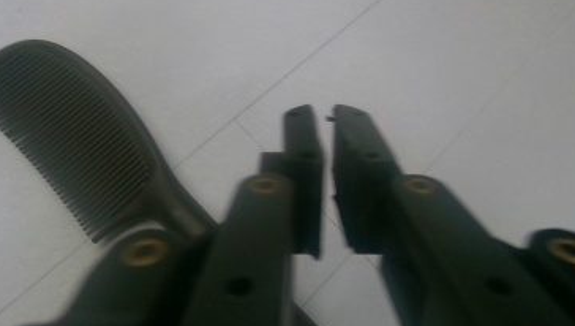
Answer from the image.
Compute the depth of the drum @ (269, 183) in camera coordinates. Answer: Not in view
Locate a dark comb with one point. Answer: (68, 128)
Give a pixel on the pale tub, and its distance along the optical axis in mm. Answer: Not in this picture
Camera-to-spot at pixel (300, 3) range? Answer: Around 204 mm
